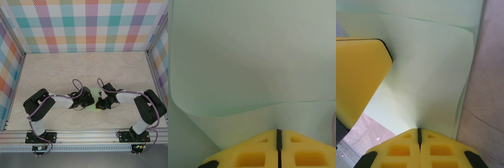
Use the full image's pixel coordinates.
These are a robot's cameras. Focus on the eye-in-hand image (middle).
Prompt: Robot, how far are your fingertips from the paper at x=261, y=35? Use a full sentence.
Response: The gap from the gripper tips to the paper at x=261, y=35 is around 5.2cm.

